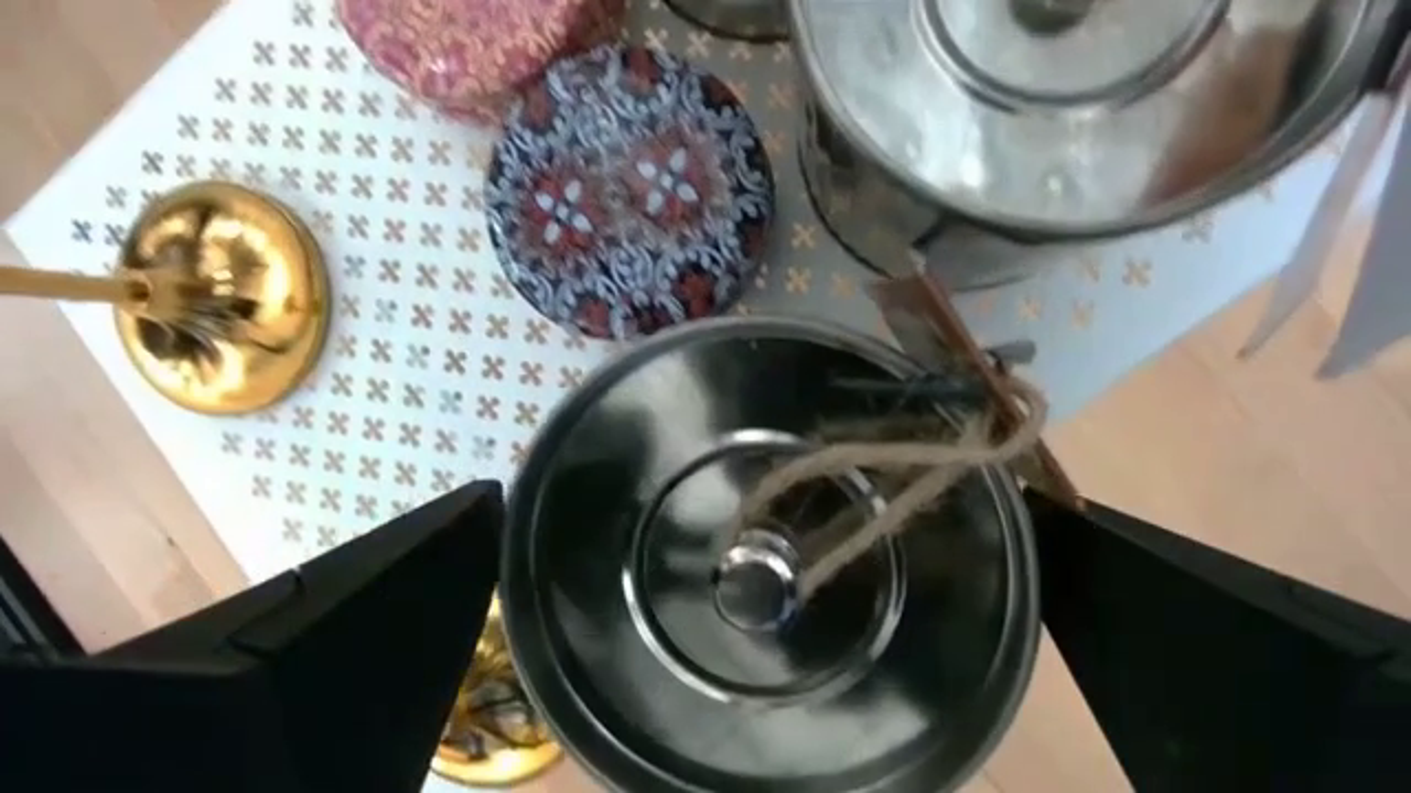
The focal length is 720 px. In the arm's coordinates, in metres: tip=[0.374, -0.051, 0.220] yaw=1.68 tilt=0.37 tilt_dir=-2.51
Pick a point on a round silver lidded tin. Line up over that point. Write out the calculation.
Round silver lidded tin: pixel (768, 551)
Where the gripper would land: (771, 513)
Error right in the image ~ 0.001 m
Error up in the image ~ -0.001 m
Image right, in the arm's axes = (cos(yaw), sin(yaw)) = (cos(1.68), sin(1.68)) = (-0.109, 0.994)
Image up, in the arm's axes = (-sin(yaw), cos(yaw)) = (-0.994, -0.109)
Move = error right * image right + error up * image up = 0.001 * (-0.109, 0.994) + (-0.001) * (-0.994, -0.109) = (0.001, 0.001) m
Goal = tip + move = (0.374, -0.051) + (0.001, 0.001) = (0.375, -0.050) m
Length of the move = sqrt(0.001**2 + 0.001**2) = 0.001 m
Lined up to begin with (within 0.02 m)? 0.001 < 0.02, so yes
